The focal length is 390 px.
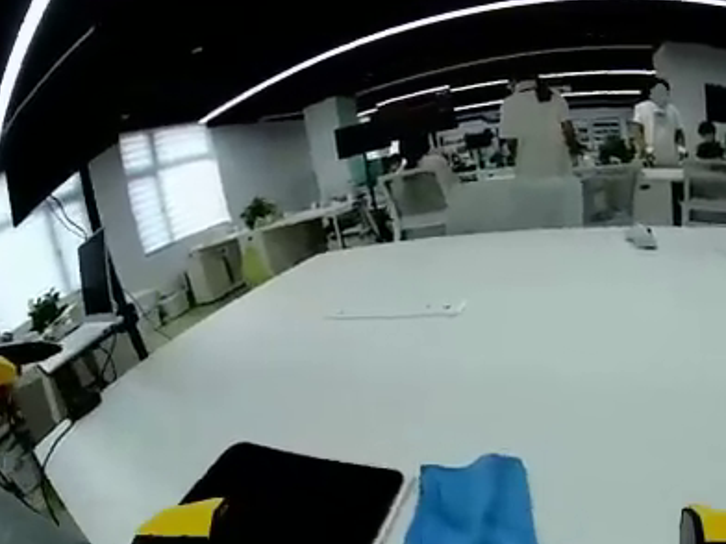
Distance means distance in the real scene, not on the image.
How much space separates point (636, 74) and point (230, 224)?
6537mm

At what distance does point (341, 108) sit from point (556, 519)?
655.6cm

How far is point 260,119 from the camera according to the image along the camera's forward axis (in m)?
6.262

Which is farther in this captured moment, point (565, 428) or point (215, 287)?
point (215, 287)

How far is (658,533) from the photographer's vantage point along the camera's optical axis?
16.5 cm

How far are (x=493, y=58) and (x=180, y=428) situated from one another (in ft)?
19.509

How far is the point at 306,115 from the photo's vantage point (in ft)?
20.832

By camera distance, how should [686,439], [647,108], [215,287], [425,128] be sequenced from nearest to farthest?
[686,439] → [425,128] → [647,108] → [215,287]

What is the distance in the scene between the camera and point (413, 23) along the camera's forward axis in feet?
12.322

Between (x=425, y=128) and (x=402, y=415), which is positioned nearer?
(x=402, y=415)

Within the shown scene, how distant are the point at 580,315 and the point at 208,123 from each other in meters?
6.263

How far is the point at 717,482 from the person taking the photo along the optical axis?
0.575 feet

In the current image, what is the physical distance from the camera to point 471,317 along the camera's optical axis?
59.8 cm

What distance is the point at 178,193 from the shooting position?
201.86 inches

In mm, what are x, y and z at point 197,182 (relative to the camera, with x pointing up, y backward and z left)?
(1398, -5384, 2508)

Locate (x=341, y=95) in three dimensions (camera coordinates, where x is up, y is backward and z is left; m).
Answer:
(3.019, -6.179, 0.472)

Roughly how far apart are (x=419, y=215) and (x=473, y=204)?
3.319 ft

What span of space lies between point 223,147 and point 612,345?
244.18 inches

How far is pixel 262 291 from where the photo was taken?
116.0cm

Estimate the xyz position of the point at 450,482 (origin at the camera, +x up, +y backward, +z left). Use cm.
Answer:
(-16.2, -26.4, -6.4)

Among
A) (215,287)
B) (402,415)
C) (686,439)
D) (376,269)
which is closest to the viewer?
(686,439)

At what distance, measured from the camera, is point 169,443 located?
459 millimetres

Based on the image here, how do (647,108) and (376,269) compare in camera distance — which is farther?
(647,108)
